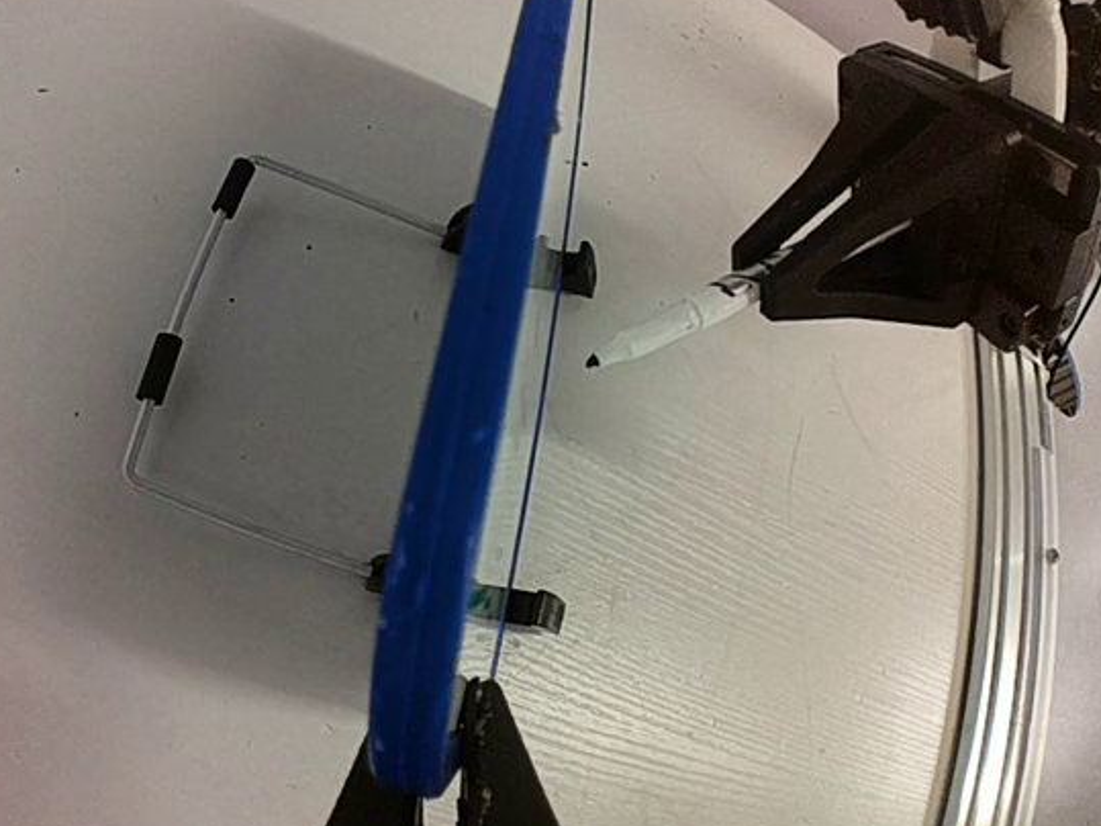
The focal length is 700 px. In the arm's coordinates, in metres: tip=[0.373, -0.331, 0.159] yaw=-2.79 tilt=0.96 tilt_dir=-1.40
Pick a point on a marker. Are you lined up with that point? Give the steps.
Marker: pixel (736, 291)
Where the gripper would land if it went straight down: (341, 696)
Error right in the picture ~ 0.080 m
Error up in the picture ~ 0.095 m
Picture right, in the arm's axes = (cos(yaw), sin(yaw)) = (cos(-2.79), sin(-2.79)) = (-0.939, -0.344)
Picture up, in the arm's axes = (-sin(yaw), cos(yaw)) = (0.344, -0.939)
Move = error right * picture right + error up * picture up = 0.080 * (-0.939, -0.344) + 0.095 * (0.344, -0.939) = (-0.042, -0.117) m
New position = tip + move = (0.373, -0.331) + (-0.042, -0.117) = (0.331, -0.448) m
Distance to move = sqrt((-0.042)**2 + (-0.117)**2) = 0.124 m
Lined up (within 0.02 m)? 0.124 >= 0.02, so no
